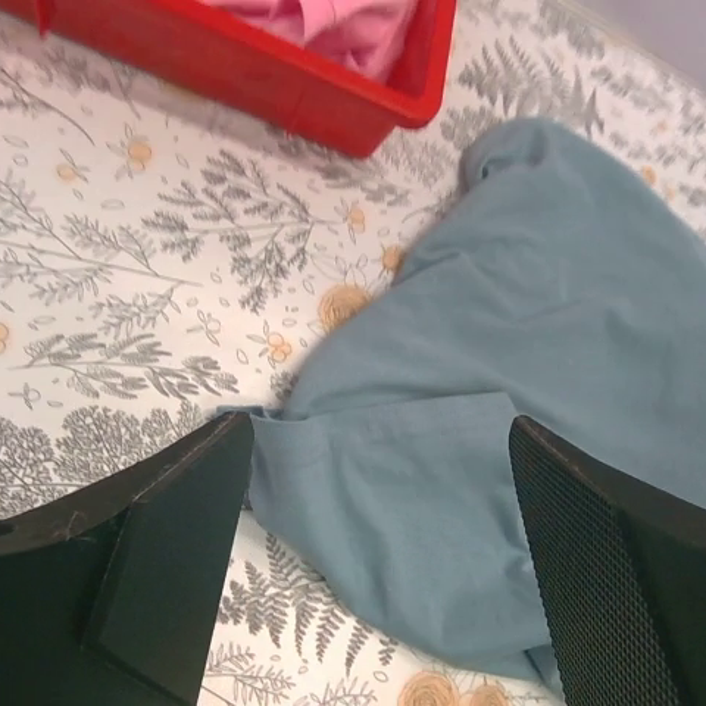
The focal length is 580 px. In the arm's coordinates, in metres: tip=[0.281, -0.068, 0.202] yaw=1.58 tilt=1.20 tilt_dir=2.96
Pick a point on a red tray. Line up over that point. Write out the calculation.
Red tray: pixel (189, 43)
Spot straight below the gripper: (229, 479)
Gap right in the picture ≈ -0.050 m
Gap up in the picture ≈ 0.231 m
Picture right, in the arm's axes = (cos(yaw), sin(yaw)) = (cos(1.58), sin(1.58)) = (-0.009, 1.000)
Picture up, in the arm's axes = (-sin(yaw), cos(yaw)) = (-1.000, -0.009)
Move = gap right × picture right + gap up × picture up = -0.050 × (-0.009, 1.000) + 0.231 × (-1.000, -0.009) = (-0.231, -0.052) m
Target = tip + move = (0.281, -0.068) + (-0.231, -0.052) = (0.050, -0.120) m
Length of the move = √((-0.231)² + (-0.052)²) = 0.237 m
Already lined up (within 0.02 m)? 0.237 ≥ 0.02, so no
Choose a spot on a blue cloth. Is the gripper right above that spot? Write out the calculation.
Blue cloth: pixel (561, 302)
Spot straight below the gripper: (229, 479)
Gap right in the picture ≈ 0.240 m
Gap up in the picture ≈ 0.143 m
Picture right, in the arm's axes = (cos(yaw), sin(yaw)) = (cos(1.58), sin(1.58)) = (-0.009, 1.000)
Picture up, in the arm's axes = (-sin(yaw), cos(yaw)) = (-1.000, -0.009)
Move = gap right × picture right + gap up × picture up = 0.240 × (-0.009, 1.000) + 0.143 × (-1.000, -0.009) = (-0.145, 0.239) m
Target = tip + move = (0.281, -0.068) + (-0.145, 0.239) = (0.136, 0.171) m
Length of the move = √((-0.145)² + 0.239²) = 0.280 m
Lined up (within 0.02 m)? 0.280 ≥ 0.02, so no
